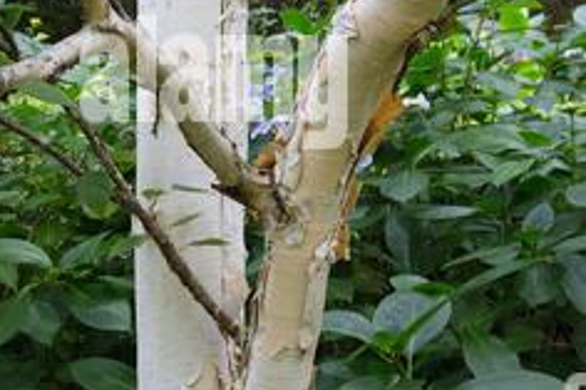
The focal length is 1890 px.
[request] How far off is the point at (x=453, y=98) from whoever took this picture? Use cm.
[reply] Its depth is about 341.8 centimeters.
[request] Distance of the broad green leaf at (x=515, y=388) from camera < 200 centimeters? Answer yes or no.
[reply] no
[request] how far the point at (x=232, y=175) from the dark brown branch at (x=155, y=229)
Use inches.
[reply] About 6.0 inches.
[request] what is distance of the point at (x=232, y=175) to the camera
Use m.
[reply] Maybe 2.371 meters.
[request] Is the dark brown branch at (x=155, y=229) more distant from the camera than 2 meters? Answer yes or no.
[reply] yes
